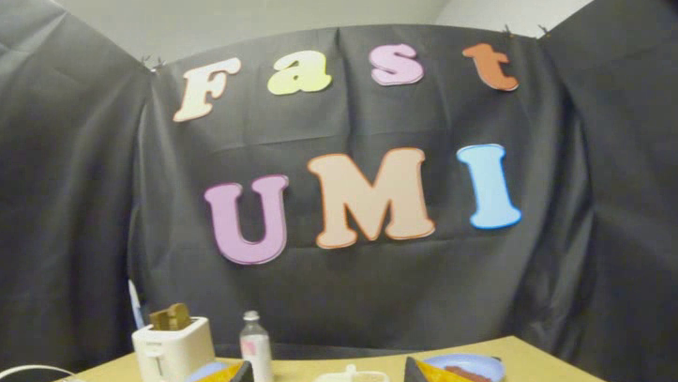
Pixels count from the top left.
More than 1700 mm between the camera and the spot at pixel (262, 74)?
Nope.
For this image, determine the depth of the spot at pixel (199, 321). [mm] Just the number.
593
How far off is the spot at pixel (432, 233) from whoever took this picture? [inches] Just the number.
35.1
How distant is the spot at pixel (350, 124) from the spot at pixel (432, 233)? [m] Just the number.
0.484
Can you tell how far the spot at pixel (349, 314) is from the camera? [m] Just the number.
0.850
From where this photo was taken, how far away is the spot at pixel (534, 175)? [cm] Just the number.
86.7
